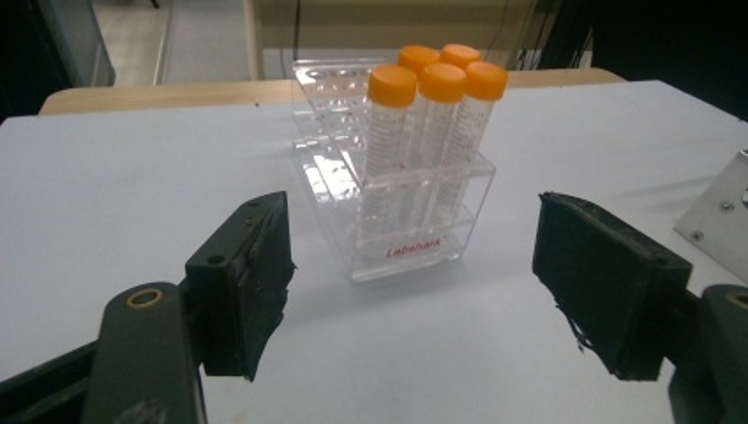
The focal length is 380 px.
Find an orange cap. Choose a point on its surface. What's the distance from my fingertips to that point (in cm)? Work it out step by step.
Where the fingertips would meet: pixel (407, 218), depth ~ 11.2 cm
Orange cap: pixel (390, 92), depth ~ 16.8 cm
Ahead = object depth - fingertip depth = 16.8 - 11.2 = 5.6 cm
Right of the fingertips ~ -0.2 cm
Down from the fingertips ~ -5.4 cm
Total distance = sqrt(ahead**2 + right**2 + down**2) = sqrt(5.6**2 + (-0.2)**2 + (-5.4)**2) = 7.8 cm
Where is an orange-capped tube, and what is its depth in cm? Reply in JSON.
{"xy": [461, 55], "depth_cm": 19.3}
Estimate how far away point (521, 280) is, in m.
0.247
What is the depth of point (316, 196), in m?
0.284
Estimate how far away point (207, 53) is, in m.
2.206
